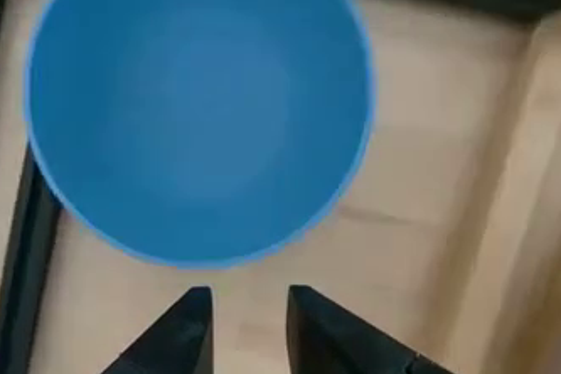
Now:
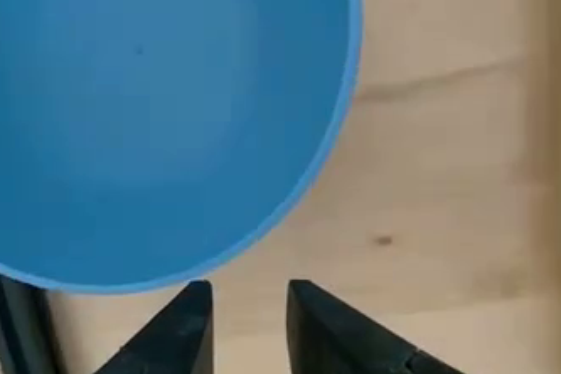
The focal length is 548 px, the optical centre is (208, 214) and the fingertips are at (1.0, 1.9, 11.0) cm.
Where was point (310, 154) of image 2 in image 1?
[310, 213]
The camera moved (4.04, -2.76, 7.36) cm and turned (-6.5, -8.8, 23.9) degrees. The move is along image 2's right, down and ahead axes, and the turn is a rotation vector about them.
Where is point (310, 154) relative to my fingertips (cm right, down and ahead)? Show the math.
Same point in image 1: (310, 213)
Lens distortion: small
Corrected for the turn = (310, 213) rotated by (6.5, 8.8, -23.9) degrees = (377, 89)
Parallax in x = 377 - 310 = 67 px
Pixels from centre = 377 - 208 = 169 px
Depth = (focal length * move right - pixels from centre * move ahead) / parallax = (548 * 4.04 - 169 * 7.36) / 67 = (2213.92 - 1243.84) / 67 = 970.08 / 67 = 14.5 cm
Right of the camera = (x - centre x) * depth / focal length = (310 - 208) * 14.5 / 548 = 2.7 cm
Down from the camera = (y - centre y) * depth / focal length = (154 - 214) * 14.5 / 548 = -1.6 cm
From the fingertips = (right, down, depth) - fingertips = (2.7, -1.6, 14.5) - (1.0, 1.9, 11.0) = (1.7, -3.5, 3.5) cm
Between the fingers? no
